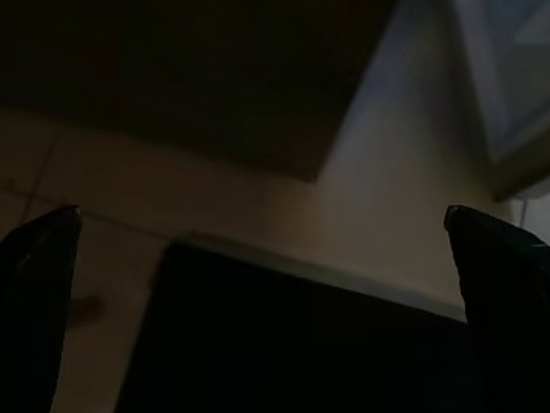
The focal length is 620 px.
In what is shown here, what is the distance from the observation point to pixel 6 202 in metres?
0.793

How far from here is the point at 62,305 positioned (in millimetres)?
101

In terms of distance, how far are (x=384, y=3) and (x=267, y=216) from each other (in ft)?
1.505

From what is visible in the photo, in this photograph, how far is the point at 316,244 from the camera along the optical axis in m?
0.796

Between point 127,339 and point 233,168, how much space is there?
0.253m

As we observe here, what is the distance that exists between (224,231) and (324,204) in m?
0.134

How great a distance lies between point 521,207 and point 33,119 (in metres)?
0.653

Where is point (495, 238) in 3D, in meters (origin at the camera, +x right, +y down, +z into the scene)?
(0.034, 0.005, 0.100)

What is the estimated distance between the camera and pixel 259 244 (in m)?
0.794

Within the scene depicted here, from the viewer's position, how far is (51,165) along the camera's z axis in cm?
80.6

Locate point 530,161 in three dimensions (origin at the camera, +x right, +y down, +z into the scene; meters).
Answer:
(0.271, -0.050, 0.681)

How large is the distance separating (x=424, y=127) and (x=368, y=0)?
1.586 feet

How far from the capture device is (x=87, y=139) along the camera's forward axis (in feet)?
2.675

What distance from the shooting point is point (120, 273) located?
0.777 meters

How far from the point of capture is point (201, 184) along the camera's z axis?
0.810 meters

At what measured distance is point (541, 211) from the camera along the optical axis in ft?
2.663

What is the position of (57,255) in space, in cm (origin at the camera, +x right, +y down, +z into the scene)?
(-3.5, 0.8, 9.8)
